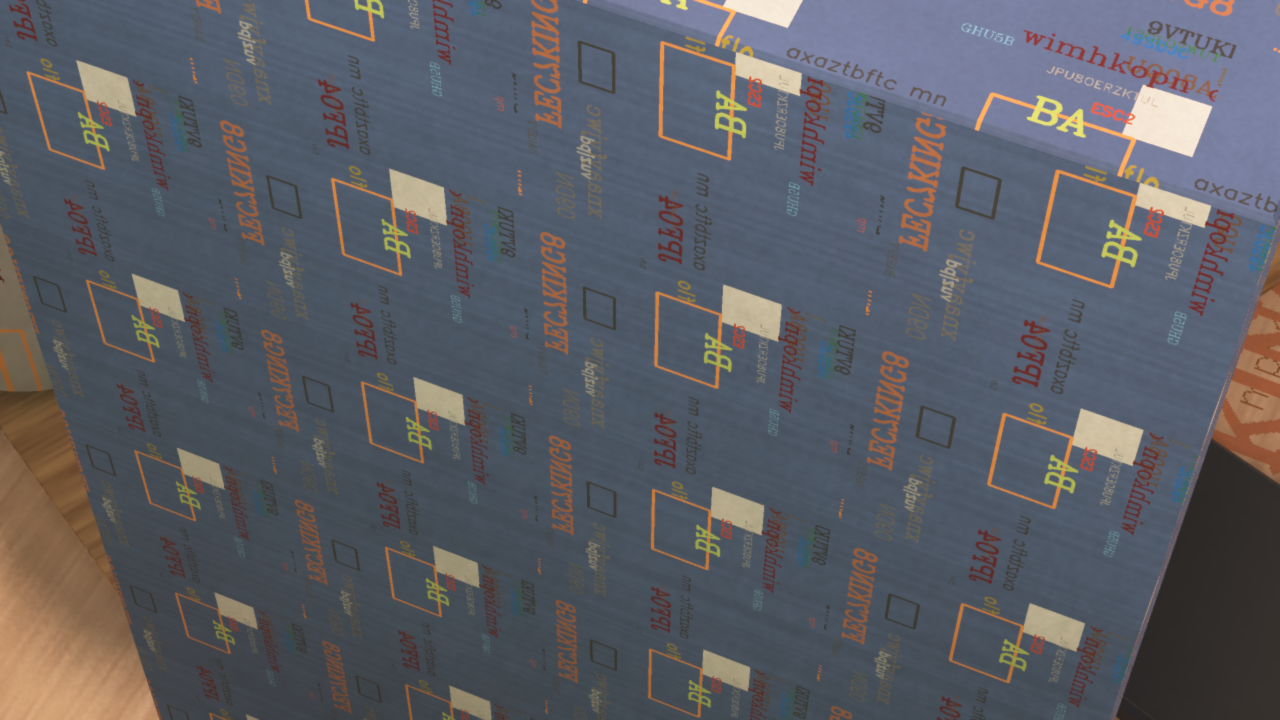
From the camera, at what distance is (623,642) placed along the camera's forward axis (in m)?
0.43

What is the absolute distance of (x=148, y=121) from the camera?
366mm

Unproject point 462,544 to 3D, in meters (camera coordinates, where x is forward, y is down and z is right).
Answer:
(0.427, 0.031, -0.030)

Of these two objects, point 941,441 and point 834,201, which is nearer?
point 834,201

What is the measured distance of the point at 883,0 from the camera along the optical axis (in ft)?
1.00

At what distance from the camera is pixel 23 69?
0.37 metres

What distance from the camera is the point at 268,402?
417 millimetres

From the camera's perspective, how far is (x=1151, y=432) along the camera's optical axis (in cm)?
32.5

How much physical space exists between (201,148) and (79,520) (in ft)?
0.81

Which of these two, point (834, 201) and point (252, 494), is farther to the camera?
point (252, 494)

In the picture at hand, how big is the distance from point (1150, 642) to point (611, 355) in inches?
9.59

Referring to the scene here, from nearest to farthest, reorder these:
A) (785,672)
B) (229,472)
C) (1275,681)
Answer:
(785,672)
(229,472)
(1275,681)

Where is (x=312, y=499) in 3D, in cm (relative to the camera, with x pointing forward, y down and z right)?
(43.8, 2.4, -5.7)

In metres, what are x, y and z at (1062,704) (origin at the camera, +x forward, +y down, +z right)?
(0.387, 0.053, 0.065)

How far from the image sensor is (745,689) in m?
0.43

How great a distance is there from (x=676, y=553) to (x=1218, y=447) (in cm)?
23.7

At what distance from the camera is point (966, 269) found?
0.32m

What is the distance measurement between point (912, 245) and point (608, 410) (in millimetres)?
74

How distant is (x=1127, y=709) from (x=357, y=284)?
0.25 meters

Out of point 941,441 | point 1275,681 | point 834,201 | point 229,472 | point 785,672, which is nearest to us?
point 834,201

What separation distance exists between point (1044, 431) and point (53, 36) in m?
0.15

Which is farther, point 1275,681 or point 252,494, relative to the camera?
point 1275,681

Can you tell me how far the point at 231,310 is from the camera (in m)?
0.40
